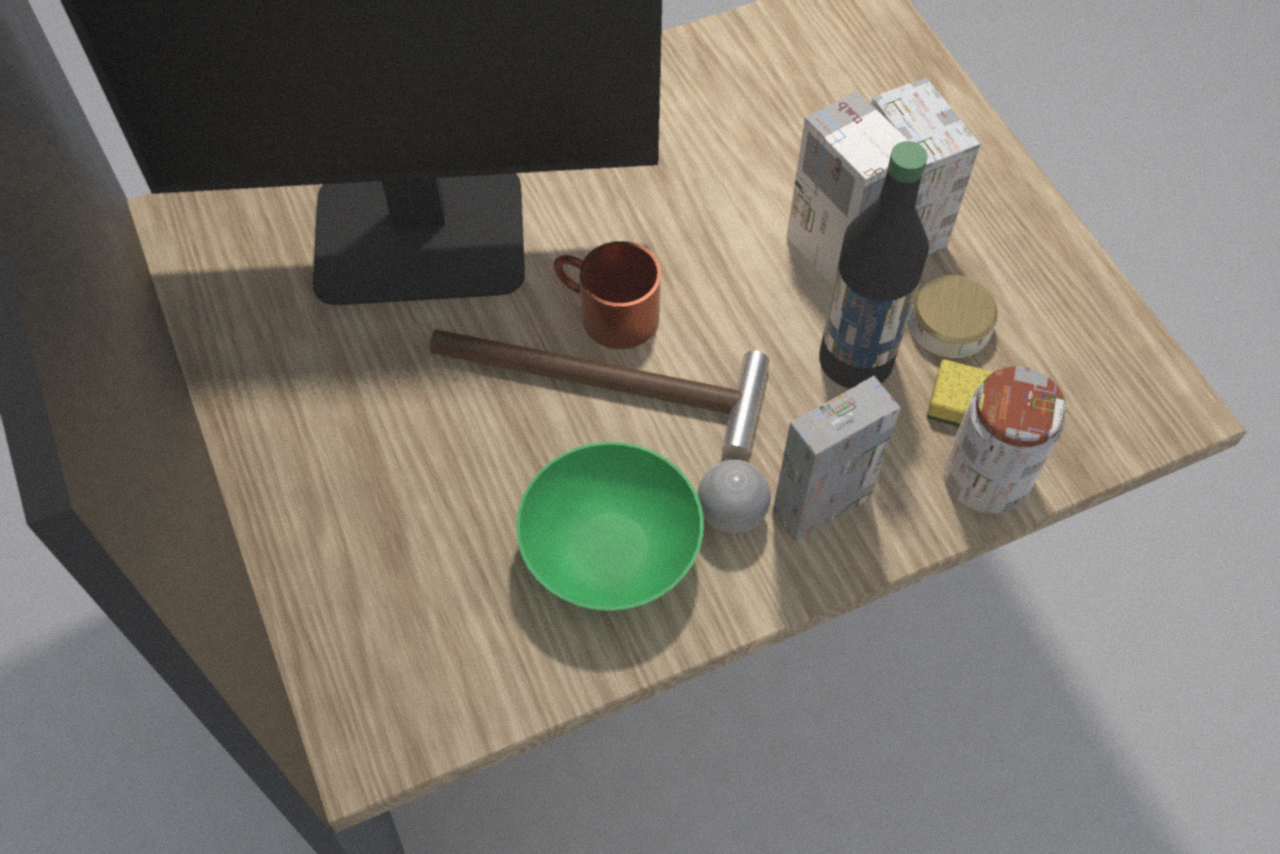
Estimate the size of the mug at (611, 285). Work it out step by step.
Real size ≈ 10.7 cm
Opposite edges: (600, 245), (628, 348)
Apparent size = √((628 - 600)² + (348 - 245)²) = 107 px
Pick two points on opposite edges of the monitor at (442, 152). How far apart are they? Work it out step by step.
Real size ≈ 50.7 cm
Opposite edges: (132, 152), (658, 152)
Apparent size = 658 - 132 = 526 px
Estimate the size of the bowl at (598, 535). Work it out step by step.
Real size ≈ 16.2 cm
Opposite edges: (547, 588), (671, 463)
Apparent size = √((671 - 547)² + (588 - 463)²) = 176 px
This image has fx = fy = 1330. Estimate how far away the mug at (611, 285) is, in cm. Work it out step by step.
Depth = focal length × real size / apparent size = 1330 × 10.7 / 107 = 133.0 cm
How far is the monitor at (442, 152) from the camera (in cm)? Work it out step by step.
Depth = focal length × real size / apparent size = 1330 × 50.7 / 526 = 128.2 cm
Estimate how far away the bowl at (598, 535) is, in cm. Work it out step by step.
Depth = focal length × real size / apparent size = 1330 × 16.2 / 176 = 122.4 cm
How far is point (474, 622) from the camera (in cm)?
120.3
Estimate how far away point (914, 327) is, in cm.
134.8
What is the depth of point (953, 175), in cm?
130.8
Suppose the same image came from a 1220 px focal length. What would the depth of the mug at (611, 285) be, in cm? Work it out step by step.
Depth = focal length × real size / apparent size = 1220 × 10.7 / 107 = 122.0 cm
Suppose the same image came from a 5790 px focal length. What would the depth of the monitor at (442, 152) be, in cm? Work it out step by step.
Depth = focal length × real size / apparent size = 5790 × 50.7 / 526 = 558.1 cm
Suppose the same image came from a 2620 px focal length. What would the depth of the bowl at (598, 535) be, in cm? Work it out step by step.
Depth = focal length × real size / apparent size = 2620 × 16.2 / 176 = 241.2 cm
